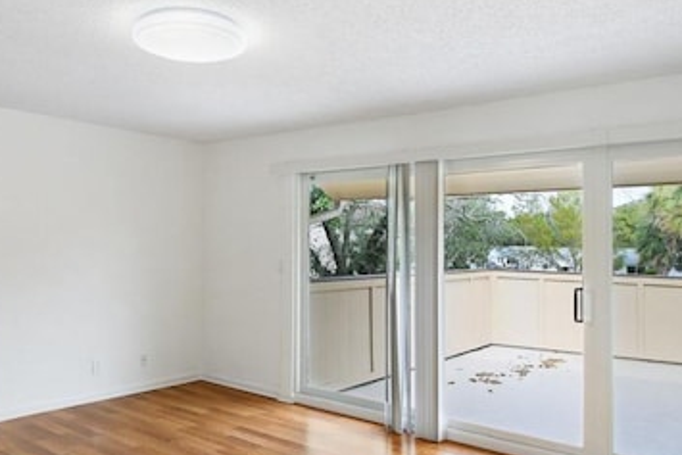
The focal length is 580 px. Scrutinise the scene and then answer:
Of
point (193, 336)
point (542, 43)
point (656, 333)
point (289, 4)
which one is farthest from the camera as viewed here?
point (193, 336)

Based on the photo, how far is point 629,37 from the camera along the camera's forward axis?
3.09 m

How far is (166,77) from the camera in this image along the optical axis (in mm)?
3732

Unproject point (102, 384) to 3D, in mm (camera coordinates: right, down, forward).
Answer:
(-2229, 1469, 5096)

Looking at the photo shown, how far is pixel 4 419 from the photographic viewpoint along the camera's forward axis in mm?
4315

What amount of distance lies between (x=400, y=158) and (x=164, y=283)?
2753mm

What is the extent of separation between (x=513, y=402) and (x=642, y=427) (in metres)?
0.98

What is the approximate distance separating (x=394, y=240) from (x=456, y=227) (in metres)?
0.49

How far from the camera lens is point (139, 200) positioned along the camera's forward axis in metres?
5.55

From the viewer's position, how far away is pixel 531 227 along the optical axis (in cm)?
425

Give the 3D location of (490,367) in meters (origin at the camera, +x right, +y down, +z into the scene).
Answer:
(1.21, 1.16, 4.75)

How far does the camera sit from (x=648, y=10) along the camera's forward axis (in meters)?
2.76

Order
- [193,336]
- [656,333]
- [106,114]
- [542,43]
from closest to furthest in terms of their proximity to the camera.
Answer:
1. [542,43]
2. [656,333]
3. [106,114]
4. [193,336]

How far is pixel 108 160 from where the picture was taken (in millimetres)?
5278

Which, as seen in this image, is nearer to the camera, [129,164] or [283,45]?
[283,45]

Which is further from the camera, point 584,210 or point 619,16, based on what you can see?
point 584,210

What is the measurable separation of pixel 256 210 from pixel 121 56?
2.57m

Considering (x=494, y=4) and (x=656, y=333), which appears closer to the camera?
(x=494, y=4)

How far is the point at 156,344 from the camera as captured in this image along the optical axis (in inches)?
222

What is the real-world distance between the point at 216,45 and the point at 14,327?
3145 millimetres

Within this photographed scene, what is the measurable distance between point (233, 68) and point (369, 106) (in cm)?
128

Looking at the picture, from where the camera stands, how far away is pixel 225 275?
19.5 ft

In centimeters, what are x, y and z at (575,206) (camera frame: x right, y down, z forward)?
(156, -13, 405)
